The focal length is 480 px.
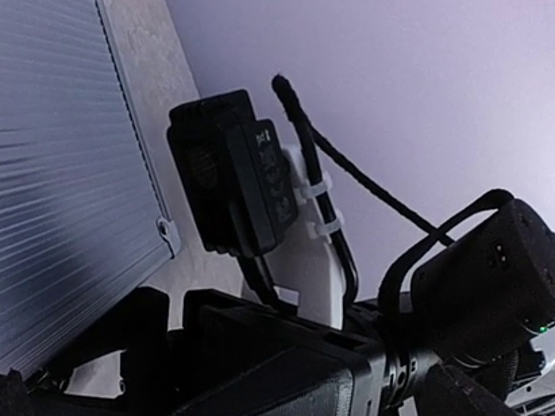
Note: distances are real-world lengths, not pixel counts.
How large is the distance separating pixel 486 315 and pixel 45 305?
6.34 inches

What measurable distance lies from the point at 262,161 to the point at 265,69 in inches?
20.66

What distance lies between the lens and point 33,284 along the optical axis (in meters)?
0.12

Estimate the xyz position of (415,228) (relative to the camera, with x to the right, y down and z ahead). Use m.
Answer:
(0.204, 0.033, 0.689)

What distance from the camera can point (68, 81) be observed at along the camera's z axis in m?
0.16

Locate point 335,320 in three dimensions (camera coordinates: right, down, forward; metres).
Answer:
(0.021, 0.040, 0.168)

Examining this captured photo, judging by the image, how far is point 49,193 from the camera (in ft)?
0.45

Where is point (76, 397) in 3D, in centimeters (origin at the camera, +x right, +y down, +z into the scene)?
(-7.7, 7.7, 16.7)

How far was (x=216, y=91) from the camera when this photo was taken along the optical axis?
2.159 feet

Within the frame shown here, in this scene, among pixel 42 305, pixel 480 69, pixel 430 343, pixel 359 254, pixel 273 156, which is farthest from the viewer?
pixel 359 254

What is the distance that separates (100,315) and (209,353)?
1.97 inches

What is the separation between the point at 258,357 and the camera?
159mm

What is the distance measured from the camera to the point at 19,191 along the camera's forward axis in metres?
0.12

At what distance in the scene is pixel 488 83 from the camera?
62.4 cm

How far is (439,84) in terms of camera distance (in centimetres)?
63.1

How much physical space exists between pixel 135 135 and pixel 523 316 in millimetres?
185

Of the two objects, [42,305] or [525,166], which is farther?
[525,166]

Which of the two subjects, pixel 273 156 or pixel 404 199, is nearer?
pixel 273 156

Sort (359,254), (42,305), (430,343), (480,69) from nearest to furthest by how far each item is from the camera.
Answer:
(42,305) → (430,343) → (480,69) → (359,254)

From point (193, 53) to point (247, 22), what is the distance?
8.9cm

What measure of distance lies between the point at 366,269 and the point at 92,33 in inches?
23.32

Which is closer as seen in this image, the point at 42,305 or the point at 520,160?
the point at 42,305

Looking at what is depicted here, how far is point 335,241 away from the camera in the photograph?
0.17m
